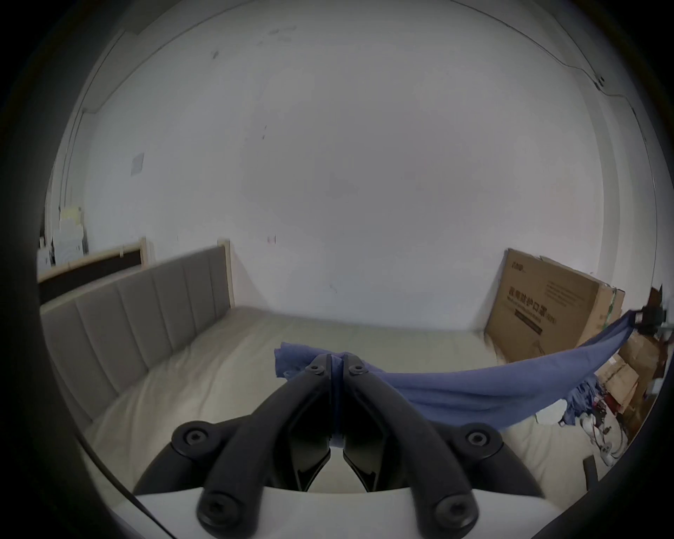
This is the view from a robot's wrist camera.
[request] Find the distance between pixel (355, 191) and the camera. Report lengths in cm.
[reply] 85.7 centimetres.
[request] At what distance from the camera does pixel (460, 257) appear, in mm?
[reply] 874 millimetres.
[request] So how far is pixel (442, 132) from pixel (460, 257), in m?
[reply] 0.630 metres.
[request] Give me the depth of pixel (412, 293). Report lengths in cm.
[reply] 94.8 centimetres.
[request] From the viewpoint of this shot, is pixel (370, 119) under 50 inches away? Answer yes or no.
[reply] Yes.
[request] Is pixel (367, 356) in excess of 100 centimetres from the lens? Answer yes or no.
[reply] No.
